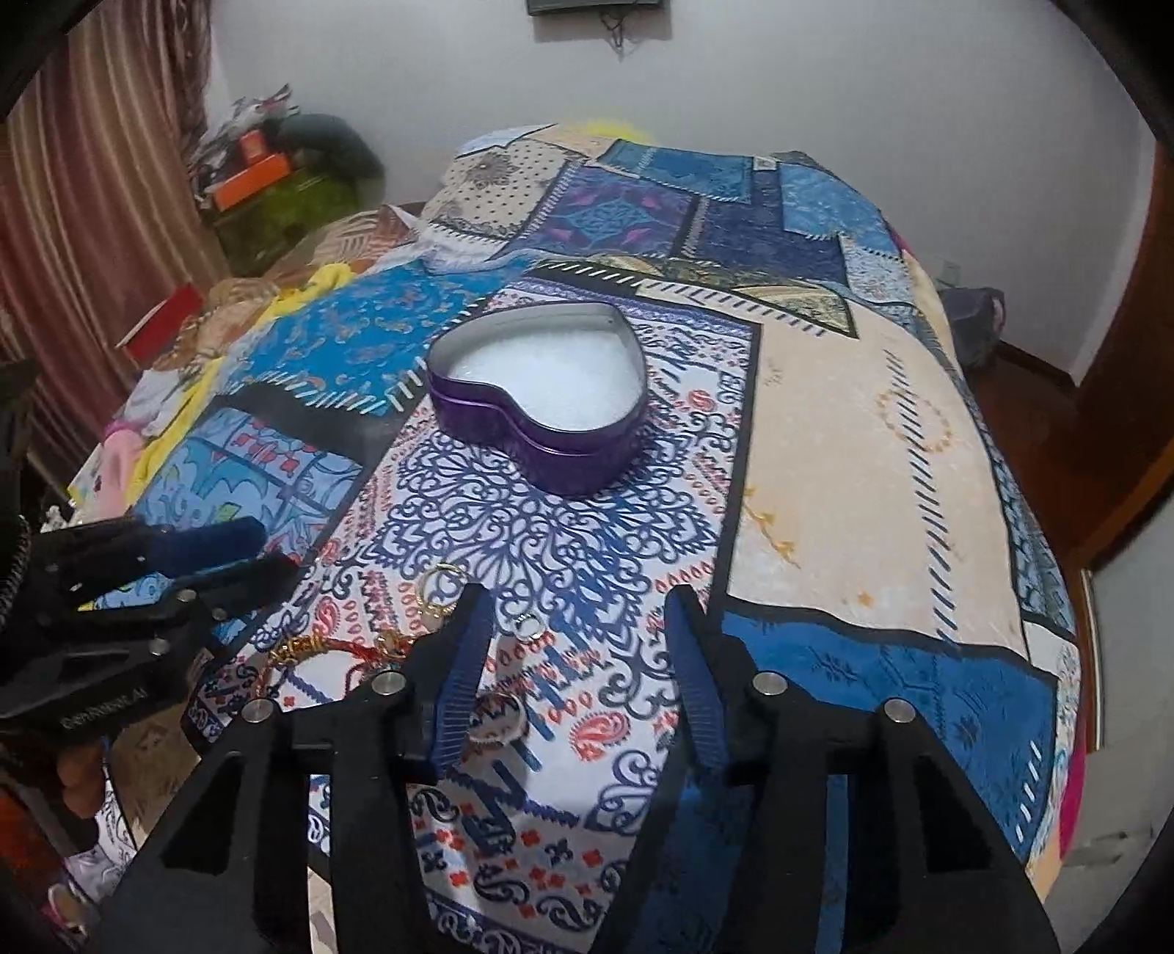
the heart-shaped jewelry box at pixel 548,385 width: 4 inches
sensor-to-patchwork bedspread at pixel 821,478 distance: 7 inches
